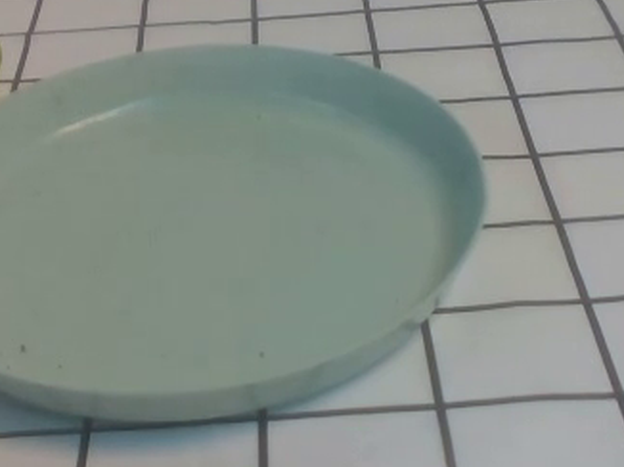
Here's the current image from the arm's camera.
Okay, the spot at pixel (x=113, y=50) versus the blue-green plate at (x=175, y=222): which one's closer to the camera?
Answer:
The blue-green plate at (x=175, y=222).
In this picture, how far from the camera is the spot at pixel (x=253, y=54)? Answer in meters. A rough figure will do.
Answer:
Approximately 0.44 m.
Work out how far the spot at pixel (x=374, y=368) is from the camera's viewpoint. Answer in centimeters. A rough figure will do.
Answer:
Approximately 32 cm.
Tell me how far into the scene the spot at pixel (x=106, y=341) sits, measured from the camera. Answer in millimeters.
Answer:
Approximately 330 mm.
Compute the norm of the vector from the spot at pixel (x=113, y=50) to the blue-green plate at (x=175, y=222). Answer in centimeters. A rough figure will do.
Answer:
Approximately 13 cm.
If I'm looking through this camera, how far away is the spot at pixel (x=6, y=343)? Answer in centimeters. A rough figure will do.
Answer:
Approximately 33 cm.
